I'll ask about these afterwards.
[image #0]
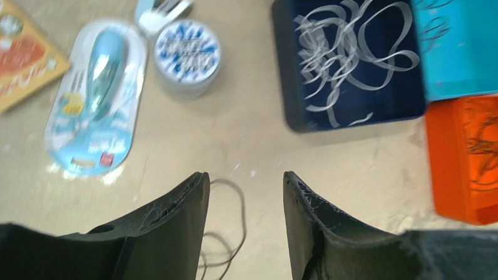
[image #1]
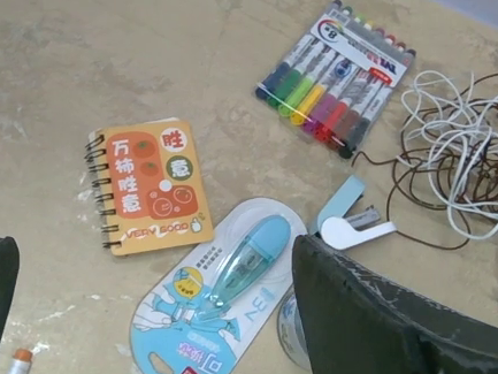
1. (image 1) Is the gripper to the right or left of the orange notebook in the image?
Right
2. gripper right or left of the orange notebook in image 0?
Right
